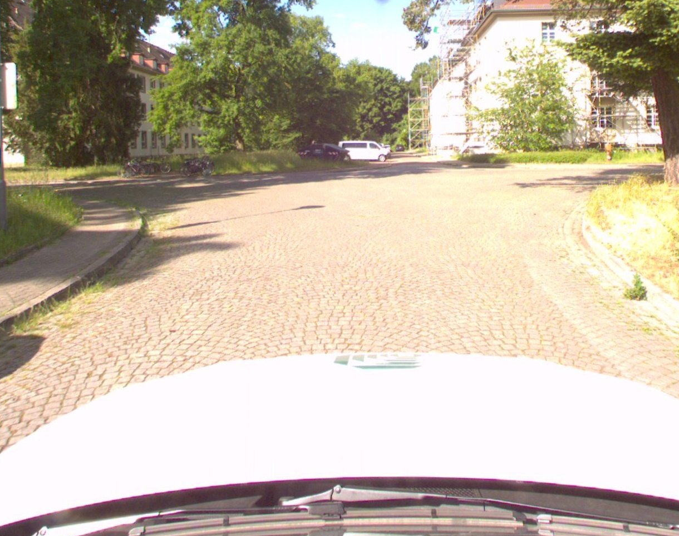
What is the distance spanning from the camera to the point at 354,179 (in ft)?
71.9

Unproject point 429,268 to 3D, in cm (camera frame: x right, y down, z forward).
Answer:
(111, -1, 663)

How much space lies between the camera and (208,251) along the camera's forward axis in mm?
8338

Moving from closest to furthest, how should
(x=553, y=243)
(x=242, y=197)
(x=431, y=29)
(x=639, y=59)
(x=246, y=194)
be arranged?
(x=553, y=243) → (x=639, y=59) → (x=431, y=29) → (x=242, y=197) → (x=246, y=194)

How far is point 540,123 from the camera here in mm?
35225

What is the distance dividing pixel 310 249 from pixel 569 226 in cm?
487

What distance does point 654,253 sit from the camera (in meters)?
6.43

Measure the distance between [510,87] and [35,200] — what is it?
3279 cm

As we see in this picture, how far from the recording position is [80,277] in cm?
686

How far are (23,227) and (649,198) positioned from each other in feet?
36.6

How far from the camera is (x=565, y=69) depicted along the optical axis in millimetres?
35906

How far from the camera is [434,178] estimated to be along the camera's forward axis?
21.2 metres

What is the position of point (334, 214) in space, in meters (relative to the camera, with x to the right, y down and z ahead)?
(-0.08, -1.11, 11.38)

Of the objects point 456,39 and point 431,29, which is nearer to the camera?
point 431,29

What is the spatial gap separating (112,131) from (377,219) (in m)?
32.0

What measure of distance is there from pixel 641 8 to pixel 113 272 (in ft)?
30.2

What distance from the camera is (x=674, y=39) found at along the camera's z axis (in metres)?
8.29

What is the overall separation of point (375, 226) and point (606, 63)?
5533mm

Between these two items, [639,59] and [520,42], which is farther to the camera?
[520,42]

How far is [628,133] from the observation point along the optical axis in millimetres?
41291

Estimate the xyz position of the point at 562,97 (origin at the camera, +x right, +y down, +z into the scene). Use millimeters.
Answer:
(18195, -13506, 41153)

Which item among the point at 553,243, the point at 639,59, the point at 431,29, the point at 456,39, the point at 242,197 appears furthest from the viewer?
the point at 456,39

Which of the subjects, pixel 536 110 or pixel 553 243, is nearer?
pixel 553 243
